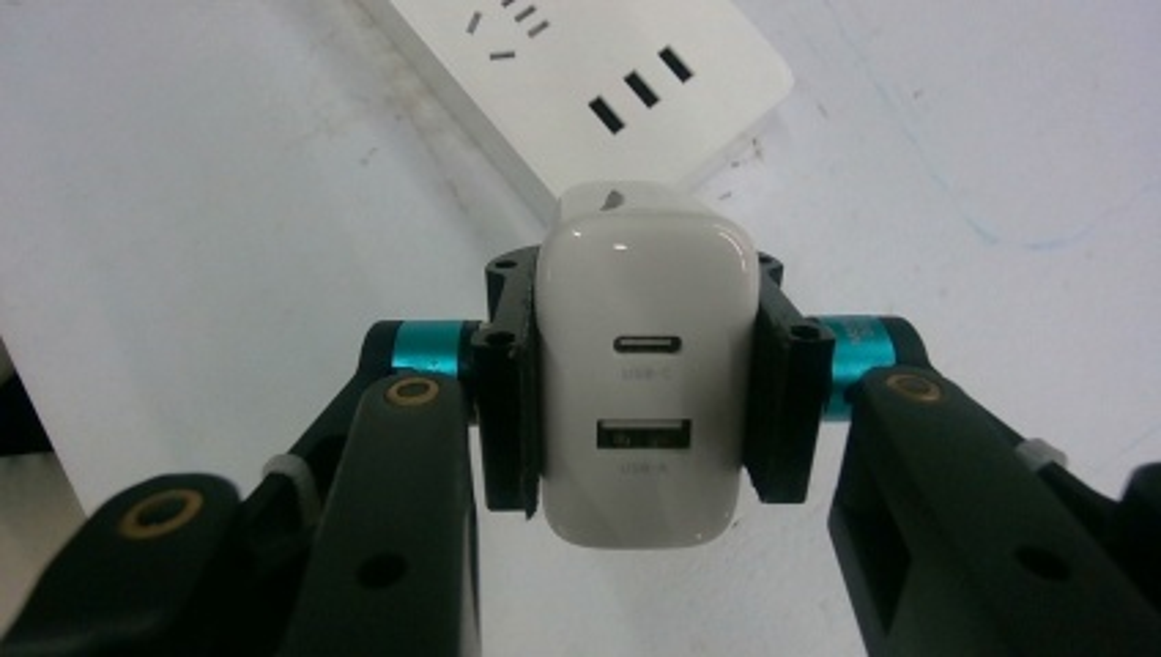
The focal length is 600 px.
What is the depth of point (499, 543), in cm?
18.4
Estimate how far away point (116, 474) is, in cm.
17.7
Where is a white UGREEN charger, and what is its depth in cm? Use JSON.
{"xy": [647, 264], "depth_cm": 8.8}
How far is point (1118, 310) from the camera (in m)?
0.22
